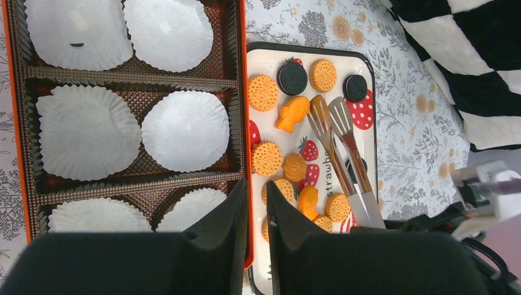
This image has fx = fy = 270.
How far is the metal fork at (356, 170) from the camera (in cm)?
36.4
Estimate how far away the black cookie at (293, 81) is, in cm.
38.8
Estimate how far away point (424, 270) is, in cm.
3.1
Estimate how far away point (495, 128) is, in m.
0.565
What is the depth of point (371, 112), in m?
0.462
